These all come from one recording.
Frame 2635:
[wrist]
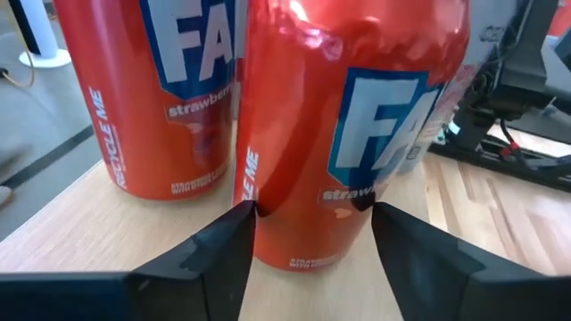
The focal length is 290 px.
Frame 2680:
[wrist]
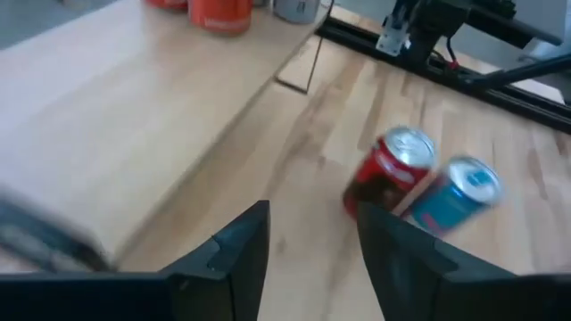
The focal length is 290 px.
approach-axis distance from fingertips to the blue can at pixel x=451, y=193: 137 mm
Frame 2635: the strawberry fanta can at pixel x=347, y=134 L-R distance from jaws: 5 mm right
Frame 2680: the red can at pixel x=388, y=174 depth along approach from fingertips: 167 mm
